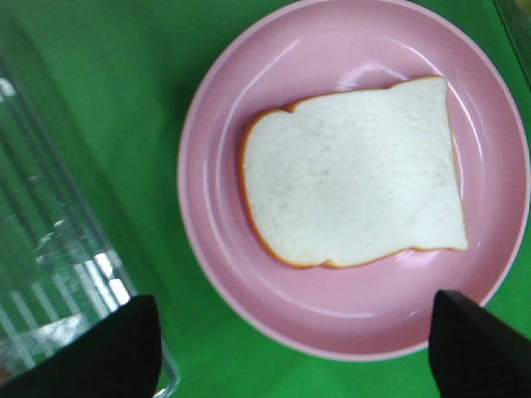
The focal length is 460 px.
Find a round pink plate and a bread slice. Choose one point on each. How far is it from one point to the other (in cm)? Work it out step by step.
Round pink plate: pixel (367, 313), depth: about 28.7 cm
Bread slice: pixel (348, 173), depth: about 26.2 cm
Gap in the image plane: about 8.6 cm
Depth gap = 28.7 - 26.2 = 2.5 cm
Straight-line distance = sqrt(gap in the image plane^2 + depth gap^2) = sqrt(8.6^2 + 2.5^2) = 9.0 cm
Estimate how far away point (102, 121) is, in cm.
25.5
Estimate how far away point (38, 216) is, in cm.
24.9
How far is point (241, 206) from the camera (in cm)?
26.6
